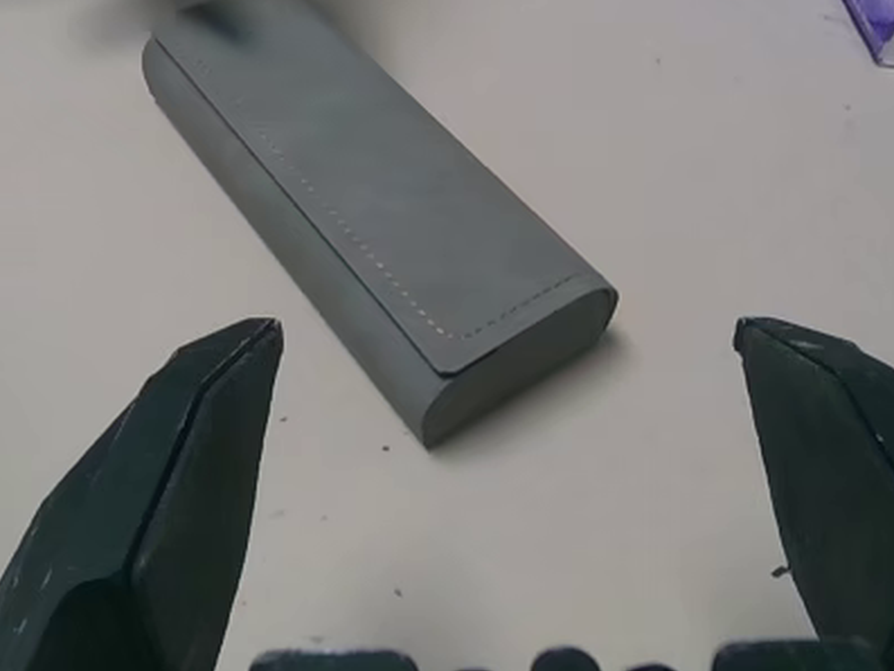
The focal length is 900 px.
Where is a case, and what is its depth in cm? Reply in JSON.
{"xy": [372, 219], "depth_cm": 21.5}
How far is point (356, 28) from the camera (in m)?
0.310
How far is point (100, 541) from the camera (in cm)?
7.7
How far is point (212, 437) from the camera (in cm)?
9.6
